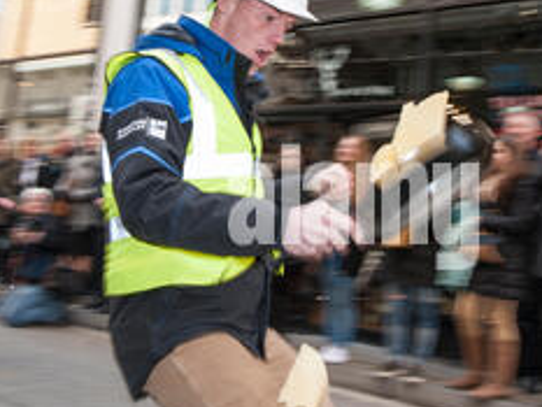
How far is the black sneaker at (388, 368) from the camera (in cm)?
561.7
